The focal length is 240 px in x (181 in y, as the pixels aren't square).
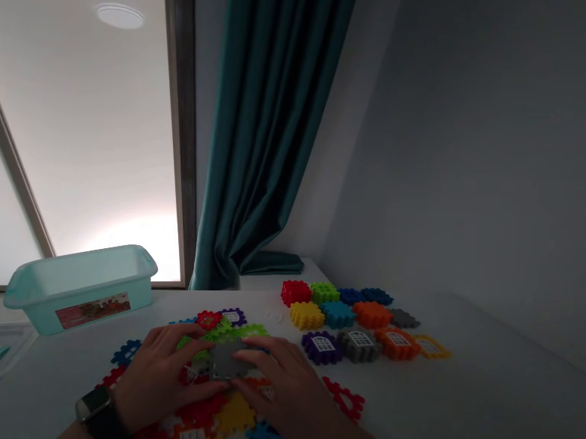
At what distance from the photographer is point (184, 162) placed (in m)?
0.92

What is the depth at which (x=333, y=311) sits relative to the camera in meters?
0.51

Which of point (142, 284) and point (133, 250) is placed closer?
point (142, 284)

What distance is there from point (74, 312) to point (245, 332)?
31.9 cm

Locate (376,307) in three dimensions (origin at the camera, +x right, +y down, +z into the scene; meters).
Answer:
(0.159, 0.236, 0.542)

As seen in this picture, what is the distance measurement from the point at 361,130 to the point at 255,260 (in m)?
0.88

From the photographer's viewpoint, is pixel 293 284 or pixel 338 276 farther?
pixel 338 276

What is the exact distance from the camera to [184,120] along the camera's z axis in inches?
32.91

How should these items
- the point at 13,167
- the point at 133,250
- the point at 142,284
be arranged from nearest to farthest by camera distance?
the point at 142,284 < the point at 133,250 < the point at 13,167

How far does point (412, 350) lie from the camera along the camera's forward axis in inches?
18.28

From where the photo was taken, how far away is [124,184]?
1043 mm

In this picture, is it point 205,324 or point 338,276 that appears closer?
point 205,324

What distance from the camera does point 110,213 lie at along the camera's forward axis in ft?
3.72

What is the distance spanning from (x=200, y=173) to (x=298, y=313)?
806 mm

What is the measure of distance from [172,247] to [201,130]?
2.854 feet

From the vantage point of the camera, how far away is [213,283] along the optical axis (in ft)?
3.82

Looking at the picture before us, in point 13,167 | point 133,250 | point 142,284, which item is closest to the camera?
point 142,284

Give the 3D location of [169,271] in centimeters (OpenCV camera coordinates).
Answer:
(-78.6, 45.4, 138.4)

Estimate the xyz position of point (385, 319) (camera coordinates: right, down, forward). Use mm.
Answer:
(171, 260, 527)

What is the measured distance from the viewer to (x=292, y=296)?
0.53m

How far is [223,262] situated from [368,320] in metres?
0.74

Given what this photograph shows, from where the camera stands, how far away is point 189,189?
3.230 ft

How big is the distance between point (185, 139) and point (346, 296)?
89.8cm
